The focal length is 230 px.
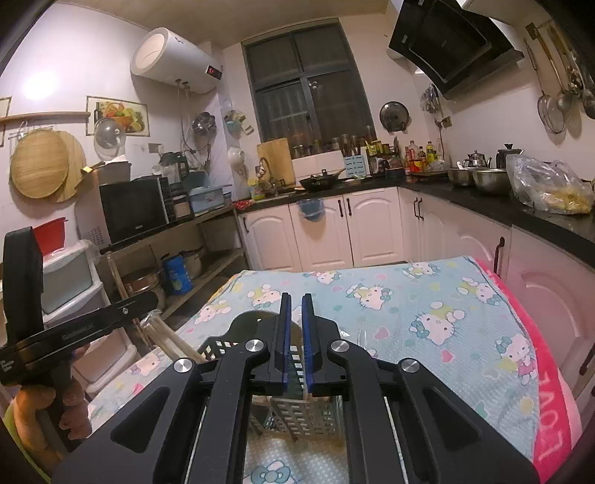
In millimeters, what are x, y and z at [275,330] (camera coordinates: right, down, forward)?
(-9, 36, 92)

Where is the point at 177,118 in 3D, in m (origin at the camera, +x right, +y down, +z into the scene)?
(-1.018, -1.084, 1.569)

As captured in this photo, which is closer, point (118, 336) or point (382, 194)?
point (118, 336)

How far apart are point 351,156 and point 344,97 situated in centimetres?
64.3

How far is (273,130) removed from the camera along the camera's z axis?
221.1 cm

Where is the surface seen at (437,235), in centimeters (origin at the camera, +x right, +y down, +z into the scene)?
(64.9, -4.2, 89.9)

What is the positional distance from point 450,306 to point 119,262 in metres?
1.501

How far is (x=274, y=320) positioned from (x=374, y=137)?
220.8cm

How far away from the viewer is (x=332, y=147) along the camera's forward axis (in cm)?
205.2

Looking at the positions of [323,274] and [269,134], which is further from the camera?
[269,134]

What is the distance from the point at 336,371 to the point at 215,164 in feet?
7.065

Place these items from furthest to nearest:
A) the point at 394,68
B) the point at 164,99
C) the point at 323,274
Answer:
the point at 394,68 → the point at 164,99 → the point at 323,274

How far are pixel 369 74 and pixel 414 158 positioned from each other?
100.9 cm

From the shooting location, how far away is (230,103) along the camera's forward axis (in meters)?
1.988

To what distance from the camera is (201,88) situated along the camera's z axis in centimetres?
159.4

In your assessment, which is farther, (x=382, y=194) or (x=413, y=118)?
(x=413, y=118)

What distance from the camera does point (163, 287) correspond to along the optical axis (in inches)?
41.45

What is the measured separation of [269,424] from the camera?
0.217 meters

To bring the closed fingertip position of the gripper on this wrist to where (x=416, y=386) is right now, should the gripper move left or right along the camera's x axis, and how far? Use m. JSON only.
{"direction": "right", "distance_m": 0.037}

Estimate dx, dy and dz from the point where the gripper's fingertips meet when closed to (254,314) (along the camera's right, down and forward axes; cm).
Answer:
(-4.7, 4.0, 11.1)

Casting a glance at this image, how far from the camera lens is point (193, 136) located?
1777 millimetres

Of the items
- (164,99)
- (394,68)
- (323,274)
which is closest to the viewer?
(323,274)

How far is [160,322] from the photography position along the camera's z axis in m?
0.198

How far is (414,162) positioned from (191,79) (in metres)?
1.939

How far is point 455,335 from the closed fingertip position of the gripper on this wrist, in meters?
0.338

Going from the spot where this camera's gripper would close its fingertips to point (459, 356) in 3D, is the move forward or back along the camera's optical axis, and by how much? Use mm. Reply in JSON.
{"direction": "forward", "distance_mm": 120}

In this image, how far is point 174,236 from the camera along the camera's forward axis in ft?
5.069
